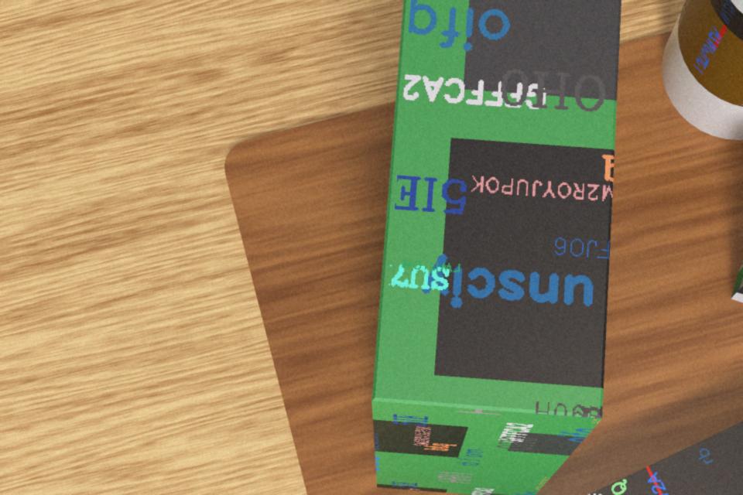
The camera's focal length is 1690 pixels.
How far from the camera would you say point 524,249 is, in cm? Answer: Somewhere near 44.6 centimeters.
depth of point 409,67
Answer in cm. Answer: The depth is 45.9 centimeters.
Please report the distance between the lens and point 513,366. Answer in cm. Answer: I'd say 43.9 centimeters.
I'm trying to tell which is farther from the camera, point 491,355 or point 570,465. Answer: Farther: point 570,465
